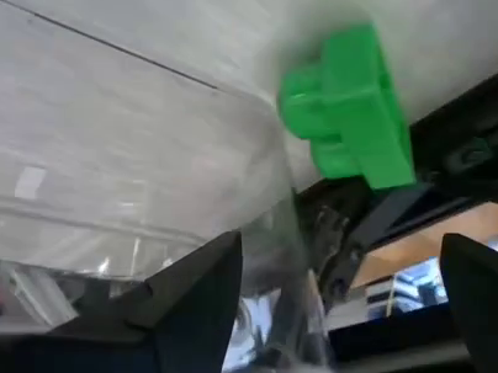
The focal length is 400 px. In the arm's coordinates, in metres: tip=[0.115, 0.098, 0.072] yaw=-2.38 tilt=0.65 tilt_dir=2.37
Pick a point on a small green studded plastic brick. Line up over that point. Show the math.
Small green studded plastic brick: at (342, 113)
Spot straight below the gripper: (335, 113)
Error right in the image ≈ 0.002 m
Error up in the image ≈ -0.001 m
Image right, in the arm's axes = (cos(yaw), sin(yaw)) = (cos(-2.38), sin(-2.38)) = (-0.724, -0.690)
Image up, in the arm's axes = (-sin(yaw), cos(yaw)) = (0.690, -0.724)
Move = error right × image right + error up × image up = 0.002 × (-0.724, -0.690) + (-0.001) × (0.690, -0.724) = (-0.002, -0.001) m
Target = tip + move = (0.115, 0.098) + (-0.002, -0.001) = (0.113, 0.097) m
Length of the move = √((-0.002)² + (-0.001)²) = 0.002 m
Already lined up (within 0.02 m)? 0.002 < 0.02, so yes
